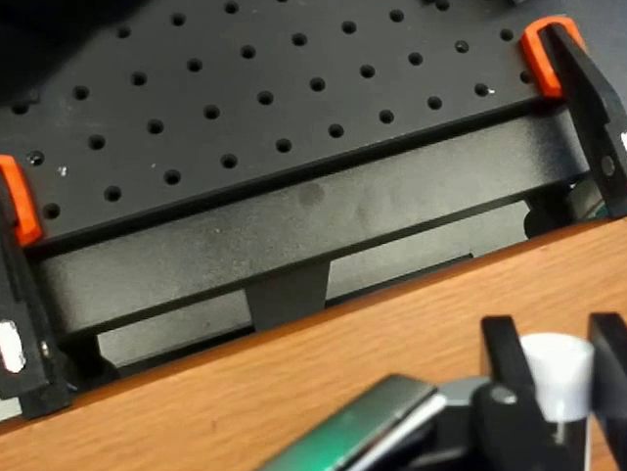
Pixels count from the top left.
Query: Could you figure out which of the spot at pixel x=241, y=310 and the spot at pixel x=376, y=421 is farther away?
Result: I think the spot at pixel x=241, y=310.
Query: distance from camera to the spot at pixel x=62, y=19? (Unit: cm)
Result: The camera is 35.6 centimetres from the spot at pixel x=62, y=19.
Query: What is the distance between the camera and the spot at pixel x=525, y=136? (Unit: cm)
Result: Its depth is about 35.3 centimetres.
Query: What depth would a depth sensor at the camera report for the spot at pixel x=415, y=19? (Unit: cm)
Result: Roughly 36.1 centimetres.
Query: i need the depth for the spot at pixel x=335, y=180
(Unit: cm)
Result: Somewhere near 34.4 centimetres.
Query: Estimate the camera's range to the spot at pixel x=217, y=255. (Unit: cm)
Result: 33.1 centimetres from the camera.
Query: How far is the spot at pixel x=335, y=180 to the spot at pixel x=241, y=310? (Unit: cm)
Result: It's about 7.7 centimetres.
